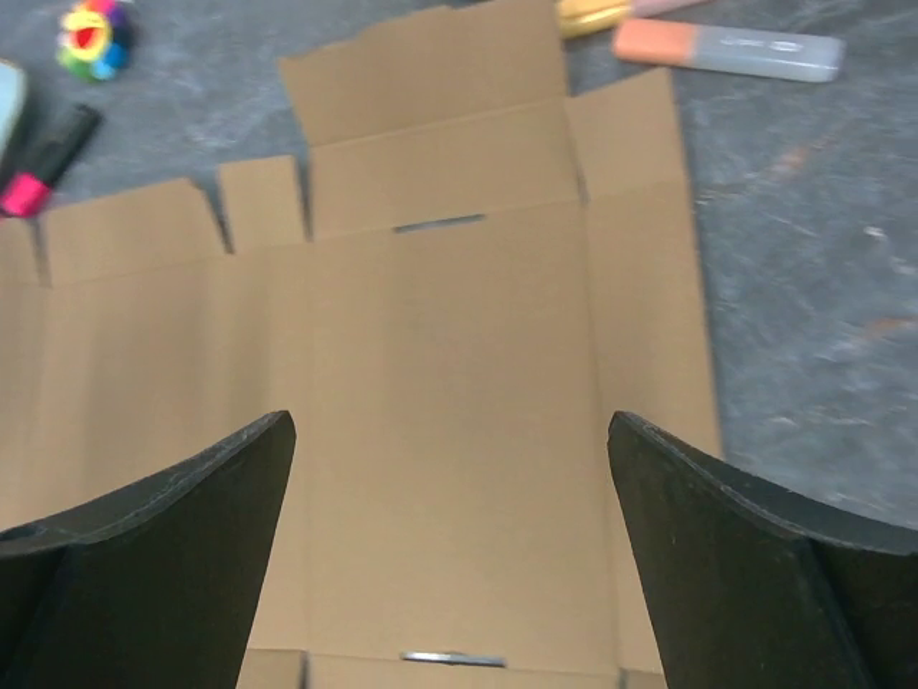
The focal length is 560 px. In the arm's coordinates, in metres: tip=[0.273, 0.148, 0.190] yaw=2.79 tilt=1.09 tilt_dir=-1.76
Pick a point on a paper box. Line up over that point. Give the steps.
Paper box: pixel (453, 359)
Spot straight below the gripper: (544, 444)
Error right in the picture: about -0.052 m
Error up in the picture: about 0.051 m
Picture right, in the arm's axes = (cos(yaw), sin(yaw)) = (cos(2.79), sin(2.79)) = (-0.939, 0.344)
Picture up, in the arm's axes = (-sin(yaw), cos(yaw)) = (-0.344, -0.939)
Move = error right * picture right + error up * picture up = -0.052 * (-0.939, 0.344) + 0.051 * (-0.344, -0.939) = (0.031, -0.066) m
New position = tip + move = (0.273, 0.148) + (0.031, -0.066) = (0.304, 0.082) m
Length of the move = sqrt(0.031^2 + (-0.066)^2) = 0.073 m
Already lined up (within 0.02 m)? 0.073 >= 0.02, so no
